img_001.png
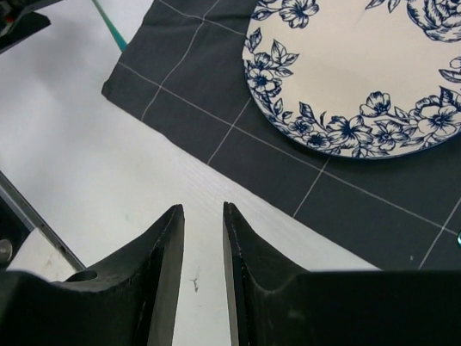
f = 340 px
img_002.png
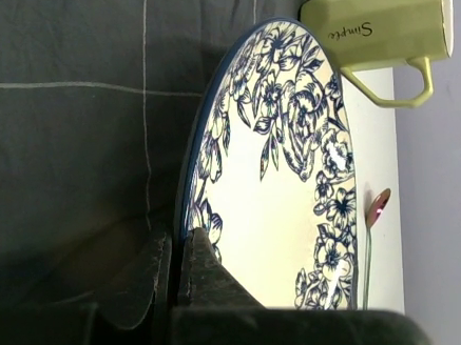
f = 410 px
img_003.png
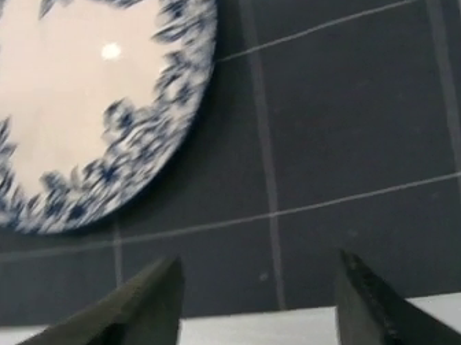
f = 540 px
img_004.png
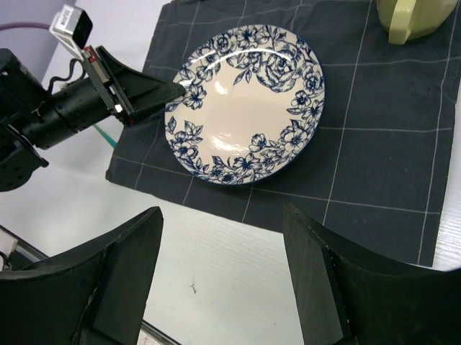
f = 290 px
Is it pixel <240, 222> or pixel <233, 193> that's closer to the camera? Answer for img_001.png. Pixel <240, 222>, I think.
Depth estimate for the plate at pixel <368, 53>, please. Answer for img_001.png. Close to 11.7 inches.
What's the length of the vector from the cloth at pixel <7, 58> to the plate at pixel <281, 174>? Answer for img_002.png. Best guess: 5.9 inches.
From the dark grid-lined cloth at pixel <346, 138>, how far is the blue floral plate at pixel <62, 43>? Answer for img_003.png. About 7.4 inches.
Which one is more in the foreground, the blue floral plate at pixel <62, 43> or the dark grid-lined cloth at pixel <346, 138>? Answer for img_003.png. The dark grid-lined cloth is in front.
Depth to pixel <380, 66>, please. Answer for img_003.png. 10.4 inches or so.
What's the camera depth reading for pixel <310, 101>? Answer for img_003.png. 11.0 inches, roughly.
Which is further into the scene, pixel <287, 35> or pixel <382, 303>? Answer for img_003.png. It's pixel <287, 35>.
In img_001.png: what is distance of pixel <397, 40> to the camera It's 11.4 inches away.
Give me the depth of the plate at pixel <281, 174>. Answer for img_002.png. 9.3 inches.
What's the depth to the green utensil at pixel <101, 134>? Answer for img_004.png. The camera is 20.9 inches from the green utensil at pixel <101, 134>.
